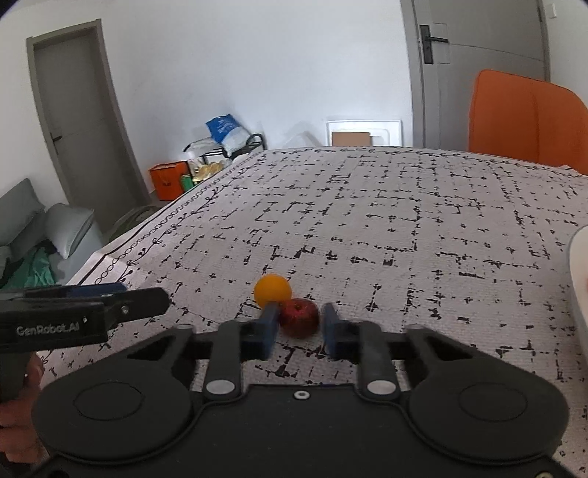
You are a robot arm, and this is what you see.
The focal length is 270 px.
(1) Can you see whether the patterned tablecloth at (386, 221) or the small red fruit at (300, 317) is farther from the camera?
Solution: The patterned tablecloth
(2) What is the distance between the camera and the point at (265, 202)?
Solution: About 0.312 m
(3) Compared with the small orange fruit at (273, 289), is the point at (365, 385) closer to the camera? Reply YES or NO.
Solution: YES
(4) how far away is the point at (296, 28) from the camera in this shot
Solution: About 1.290 m
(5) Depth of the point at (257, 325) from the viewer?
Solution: About 0.099 m
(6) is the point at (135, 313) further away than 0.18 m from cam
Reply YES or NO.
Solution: NO
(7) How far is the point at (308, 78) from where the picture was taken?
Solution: About 1.472 m
